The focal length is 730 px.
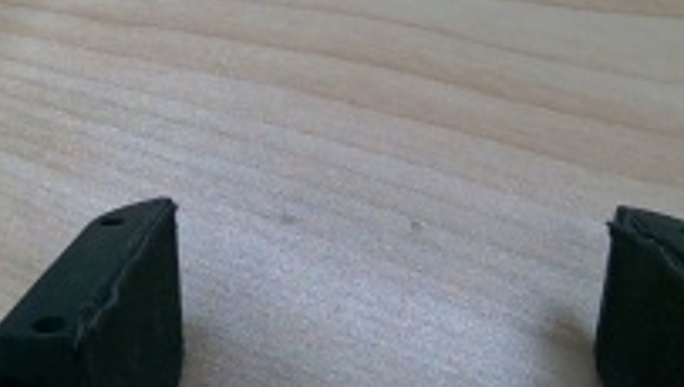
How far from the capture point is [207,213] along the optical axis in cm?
11.6

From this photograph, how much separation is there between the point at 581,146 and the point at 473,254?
0.029 m

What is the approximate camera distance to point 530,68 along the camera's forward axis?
0.135 metres

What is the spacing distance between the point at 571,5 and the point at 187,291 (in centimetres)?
9.1

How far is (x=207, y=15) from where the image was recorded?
0.139 m

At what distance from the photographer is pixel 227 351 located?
4.10 inches

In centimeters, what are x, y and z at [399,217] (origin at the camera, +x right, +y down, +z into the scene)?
(0.9, 0.4, 11.7)

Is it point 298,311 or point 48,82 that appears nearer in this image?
point 298,311

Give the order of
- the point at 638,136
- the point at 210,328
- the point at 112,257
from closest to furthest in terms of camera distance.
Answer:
the point at 112,257, the point at 210,328, the point at 638,136

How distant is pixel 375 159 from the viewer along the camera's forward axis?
123 mm

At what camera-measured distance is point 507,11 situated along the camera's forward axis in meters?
0.142

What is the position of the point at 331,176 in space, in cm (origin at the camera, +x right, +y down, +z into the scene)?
(-0.2, -0.3, 12.1)

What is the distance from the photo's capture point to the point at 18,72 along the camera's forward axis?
0.428 feet

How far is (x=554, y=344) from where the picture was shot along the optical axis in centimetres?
10.6

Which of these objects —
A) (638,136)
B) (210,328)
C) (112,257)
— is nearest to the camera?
(112,257)

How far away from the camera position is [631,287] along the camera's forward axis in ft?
0.283

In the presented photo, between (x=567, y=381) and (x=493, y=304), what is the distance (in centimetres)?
1.5

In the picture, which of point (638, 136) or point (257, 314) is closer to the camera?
point (257, 314)

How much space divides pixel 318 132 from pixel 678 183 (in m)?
0.061

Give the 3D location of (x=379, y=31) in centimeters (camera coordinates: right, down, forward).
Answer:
(0.7, -3.0, 13.8)

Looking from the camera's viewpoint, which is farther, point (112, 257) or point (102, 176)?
point (102, 176)

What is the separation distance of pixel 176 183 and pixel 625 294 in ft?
0.229

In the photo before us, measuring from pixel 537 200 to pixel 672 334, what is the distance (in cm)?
4.4
